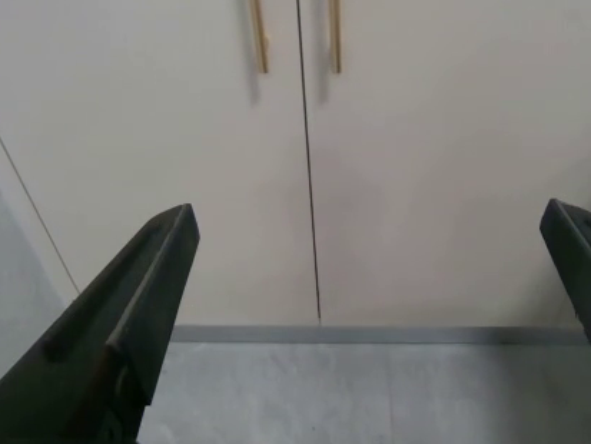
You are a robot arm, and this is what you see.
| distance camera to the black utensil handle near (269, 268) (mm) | Not in this picture. |
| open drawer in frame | No. |
